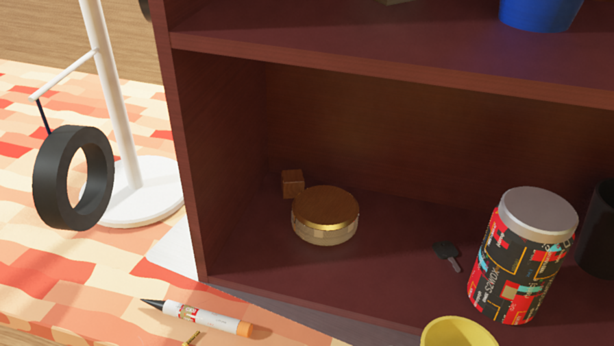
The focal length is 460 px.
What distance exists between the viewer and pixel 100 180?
526 millimetres

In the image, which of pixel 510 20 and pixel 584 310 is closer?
pixel 510 20

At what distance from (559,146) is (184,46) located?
44.1 centimetres

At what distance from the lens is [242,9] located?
0.41 m

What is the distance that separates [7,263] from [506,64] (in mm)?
581

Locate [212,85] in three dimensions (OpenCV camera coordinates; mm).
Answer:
(-92, -86, 455)

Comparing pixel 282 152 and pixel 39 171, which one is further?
pixel 282 152

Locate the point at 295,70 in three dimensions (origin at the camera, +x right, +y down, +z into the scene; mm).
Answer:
(-14, -129, 586)

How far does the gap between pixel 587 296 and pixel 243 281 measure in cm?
38.8

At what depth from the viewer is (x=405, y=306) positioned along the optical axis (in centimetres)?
50.5

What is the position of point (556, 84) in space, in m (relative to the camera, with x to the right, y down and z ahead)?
(0.163, -0.058, 0.304)

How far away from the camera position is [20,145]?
75.6cm

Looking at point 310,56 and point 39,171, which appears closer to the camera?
point 310,56

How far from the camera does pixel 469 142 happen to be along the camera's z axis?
0.58 metres

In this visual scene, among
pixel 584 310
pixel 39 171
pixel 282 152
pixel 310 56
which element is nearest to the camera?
pixel 310 56

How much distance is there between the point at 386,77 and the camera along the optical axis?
1.093 feet

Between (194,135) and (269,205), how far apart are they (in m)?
0.22

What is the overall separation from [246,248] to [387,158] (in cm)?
22.1

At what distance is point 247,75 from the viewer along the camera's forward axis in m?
0.54

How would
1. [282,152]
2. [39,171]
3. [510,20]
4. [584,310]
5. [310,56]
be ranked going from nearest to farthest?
[310,56]
[510,20]
[39,171]
[584,310]
[282,152]

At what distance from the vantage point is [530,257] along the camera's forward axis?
1.394 feet

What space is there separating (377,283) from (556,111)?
0.28 meters

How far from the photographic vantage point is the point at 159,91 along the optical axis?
91.7 cm
